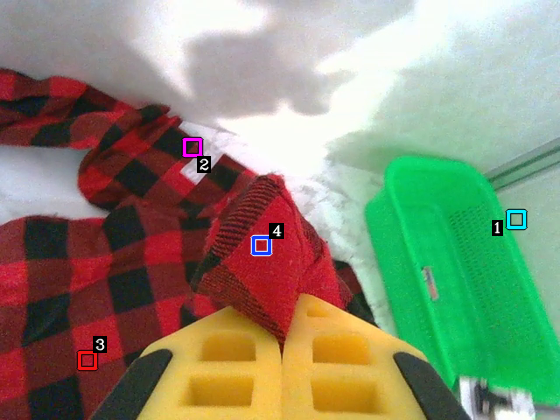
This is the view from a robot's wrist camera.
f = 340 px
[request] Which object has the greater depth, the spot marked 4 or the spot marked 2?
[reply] the spot marked 2
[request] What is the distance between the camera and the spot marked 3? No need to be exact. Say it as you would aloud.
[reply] three hundred eighteen millimetres
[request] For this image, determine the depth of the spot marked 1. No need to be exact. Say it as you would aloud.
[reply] six hundred one millimetres
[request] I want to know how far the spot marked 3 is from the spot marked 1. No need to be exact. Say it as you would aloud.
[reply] six hundred seventy-six millimetres
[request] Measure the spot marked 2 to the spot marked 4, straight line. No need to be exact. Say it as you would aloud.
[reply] four hundred nine millimetres
